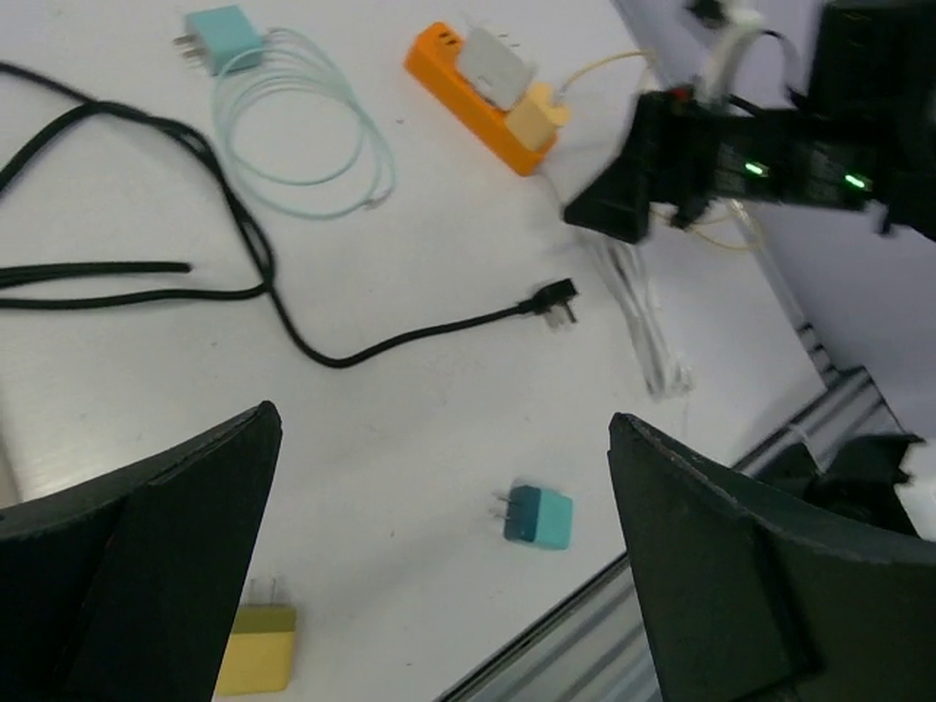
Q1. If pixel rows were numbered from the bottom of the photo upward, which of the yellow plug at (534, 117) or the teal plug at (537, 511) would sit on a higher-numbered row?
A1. the yellow plug

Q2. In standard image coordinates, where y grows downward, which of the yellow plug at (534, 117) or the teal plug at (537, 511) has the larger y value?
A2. the teal plug

